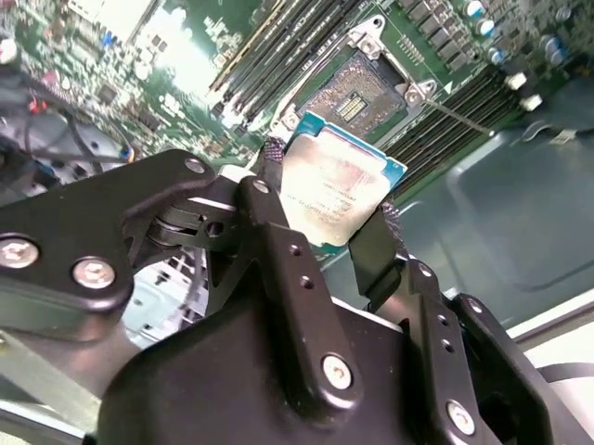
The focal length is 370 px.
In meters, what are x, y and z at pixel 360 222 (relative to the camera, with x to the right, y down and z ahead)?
(0.027, 0.001, 0.152)

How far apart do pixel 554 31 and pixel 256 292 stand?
26.2 centimetres

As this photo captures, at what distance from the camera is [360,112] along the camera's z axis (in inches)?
10.16

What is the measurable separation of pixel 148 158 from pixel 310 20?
0.581 feet

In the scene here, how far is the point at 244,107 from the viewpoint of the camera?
258 millimetres

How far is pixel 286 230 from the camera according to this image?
9.1 cm

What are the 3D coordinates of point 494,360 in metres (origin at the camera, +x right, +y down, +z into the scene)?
(0.052, 0.037, 0.096)

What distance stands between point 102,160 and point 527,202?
0.289m

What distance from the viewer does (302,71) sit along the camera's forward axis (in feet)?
0.805

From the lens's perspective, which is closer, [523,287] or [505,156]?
[523,287]

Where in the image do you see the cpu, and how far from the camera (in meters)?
(339, 186), 0.143 meters

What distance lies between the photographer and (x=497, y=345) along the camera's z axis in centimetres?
9.7

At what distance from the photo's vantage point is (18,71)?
25.2cm

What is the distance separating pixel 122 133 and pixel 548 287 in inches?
11.34

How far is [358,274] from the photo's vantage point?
0.467 ft

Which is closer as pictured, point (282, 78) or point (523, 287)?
point (523, 287)

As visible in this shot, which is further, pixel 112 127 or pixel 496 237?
pixel 112 127

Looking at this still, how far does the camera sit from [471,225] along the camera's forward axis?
23.8 cm
